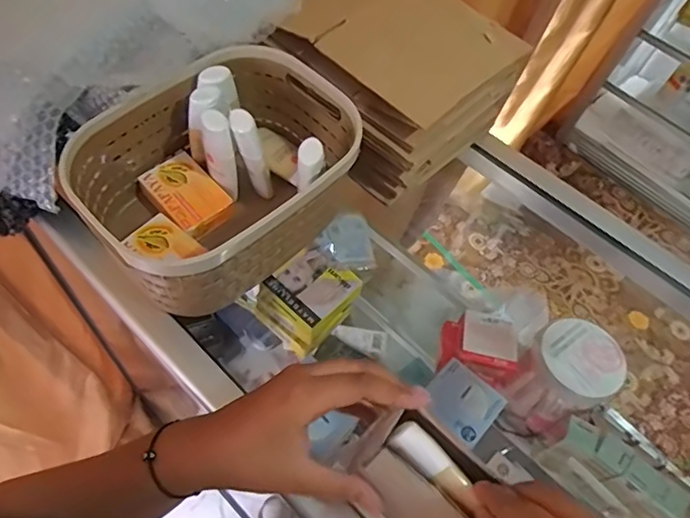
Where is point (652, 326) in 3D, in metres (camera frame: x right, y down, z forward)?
(0.888, 0.196, 1.646)

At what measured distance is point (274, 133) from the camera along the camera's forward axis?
518 millimetres

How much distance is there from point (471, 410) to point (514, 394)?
13.9 cm

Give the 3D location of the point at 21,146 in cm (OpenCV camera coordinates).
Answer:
(-24.9, -8.7, 39.8)

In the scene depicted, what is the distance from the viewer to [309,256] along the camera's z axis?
0.630m

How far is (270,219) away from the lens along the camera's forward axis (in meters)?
0.371

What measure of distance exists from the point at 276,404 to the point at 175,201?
212 millimetres

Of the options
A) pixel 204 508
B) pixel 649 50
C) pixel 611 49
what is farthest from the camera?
pixel 649 50

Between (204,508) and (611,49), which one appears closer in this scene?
(204,508)

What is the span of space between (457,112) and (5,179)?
14.83 inches

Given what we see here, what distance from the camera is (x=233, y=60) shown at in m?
0.451

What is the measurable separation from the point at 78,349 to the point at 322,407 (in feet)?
2.582

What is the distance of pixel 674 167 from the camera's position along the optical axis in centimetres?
180.1

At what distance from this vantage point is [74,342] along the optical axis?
93.1 centimetres

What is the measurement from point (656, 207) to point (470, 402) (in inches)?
60.78

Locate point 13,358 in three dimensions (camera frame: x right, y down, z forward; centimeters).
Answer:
(-46.9, 14.1, 73.1)

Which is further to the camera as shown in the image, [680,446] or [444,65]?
[680,446]

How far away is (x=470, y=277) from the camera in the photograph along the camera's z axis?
5.491 feet

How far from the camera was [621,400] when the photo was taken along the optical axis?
153.7cm

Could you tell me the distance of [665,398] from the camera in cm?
153.8

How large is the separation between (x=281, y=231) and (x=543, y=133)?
1.699 m

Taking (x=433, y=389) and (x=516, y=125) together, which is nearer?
(x=433, y=389)

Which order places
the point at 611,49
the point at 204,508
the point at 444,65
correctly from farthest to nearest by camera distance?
the point at 611,49 → the point at 204,508 → the point at 444,65
